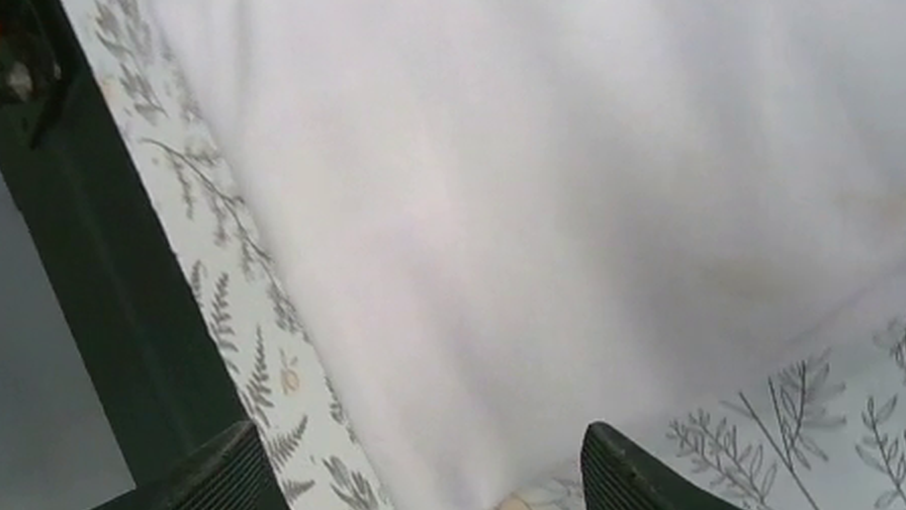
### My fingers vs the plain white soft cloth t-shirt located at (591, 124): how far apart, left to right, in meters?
right: 0.041m

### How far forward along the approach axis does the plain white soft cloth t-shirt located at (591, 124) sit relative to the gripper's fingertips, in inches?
3.3in

